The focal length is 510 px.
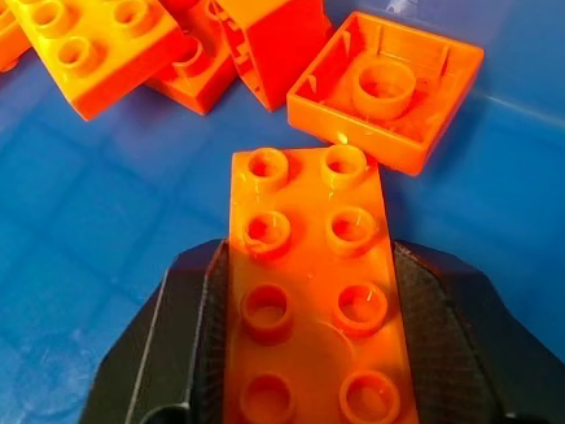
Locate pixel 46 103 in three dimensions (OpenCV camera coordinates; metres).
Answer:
(-0.067, -0.031, 0.140)

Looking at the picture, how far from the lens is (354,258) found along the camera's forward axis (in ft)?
0.327

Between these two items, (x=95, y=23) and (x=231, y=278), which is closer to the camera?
(x=231, y=278)

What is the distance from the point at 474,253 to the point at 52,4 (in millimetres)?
114

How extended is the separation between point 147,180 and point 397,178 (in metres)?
0.060

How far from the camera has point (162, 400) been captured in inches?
2.35

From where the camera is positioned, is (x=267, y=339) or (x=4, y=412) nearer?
(x=267, y=339)

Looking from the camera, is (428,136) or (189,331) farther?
(428,136)

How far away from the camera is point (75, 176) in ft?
0.428

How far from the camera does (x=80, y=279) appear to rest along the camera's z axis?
0.392ft

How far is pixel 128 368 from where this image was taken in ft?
0.210

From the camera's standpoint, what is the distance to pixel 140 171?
0.127 m

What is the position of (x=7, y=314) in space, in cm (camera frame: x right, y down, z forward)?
(-6.8, 2.5, 11.9)

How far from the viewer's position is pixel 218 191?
0.119m

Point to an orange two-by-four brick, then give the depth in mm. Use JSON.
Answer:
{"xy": [314, 314], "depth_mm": 92}

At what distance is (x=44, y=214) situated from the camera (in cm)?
12.8

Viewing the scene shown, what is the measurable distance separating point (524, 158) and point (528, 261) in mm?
23

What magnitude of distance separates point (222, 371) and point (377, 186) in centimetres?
5.0
